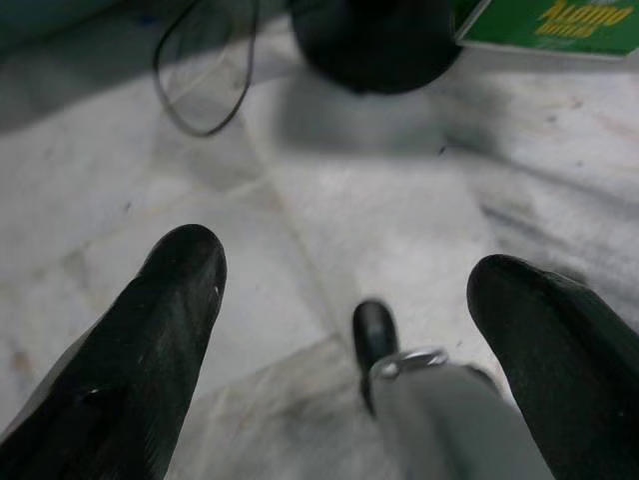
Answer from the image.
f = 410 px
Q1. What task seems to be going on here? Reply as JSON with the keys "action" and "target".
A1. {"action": "reaching down, possibly to pick something up", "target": "unclear, perhaps one of the items on the floor"}

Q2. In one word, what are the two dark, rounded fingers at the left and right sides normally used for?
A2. Gripping

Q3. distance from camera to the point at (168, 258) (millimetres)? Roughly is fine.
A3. 83

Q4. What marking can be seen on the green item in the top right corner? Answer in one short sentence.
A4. It has yellow lettering on it.

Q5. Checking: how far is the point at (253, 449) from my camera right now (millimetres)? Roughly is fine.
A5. 650

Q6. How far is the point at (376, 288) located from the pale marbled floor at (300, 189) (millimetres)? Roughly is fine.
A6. 204

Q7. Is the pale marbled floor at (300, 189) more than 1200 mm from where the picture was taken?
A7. No

